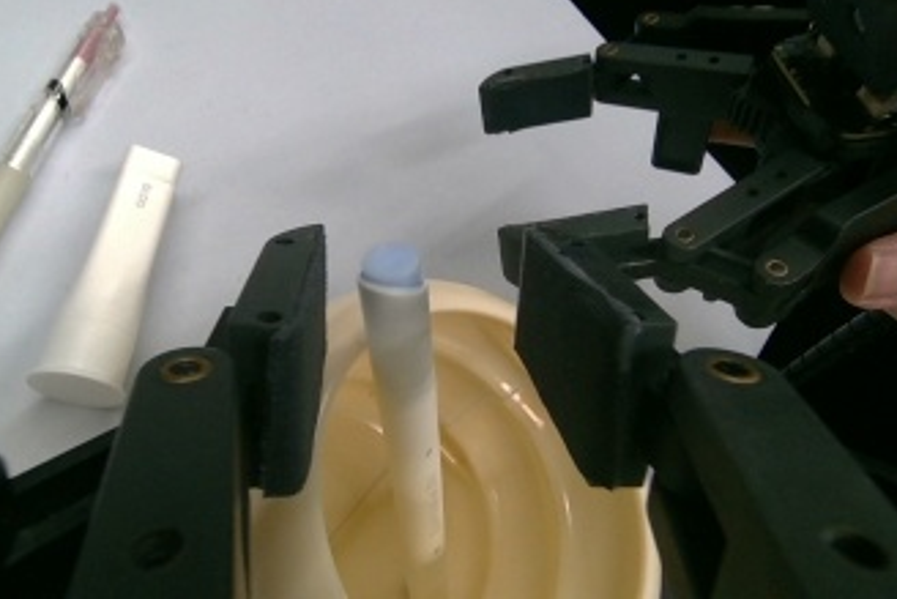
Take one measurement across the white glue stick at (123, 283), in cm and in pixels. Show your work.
True size ≈ 8.9 cm
Edge pixels: (71, 400), (178, 161)
Apparent size = √((178 - 71)² + (400 - 161)²) = 262 px
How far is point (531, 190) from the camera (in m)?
0.332
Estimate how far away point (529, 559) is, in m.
0.165
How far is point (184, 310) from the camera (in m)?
0.212
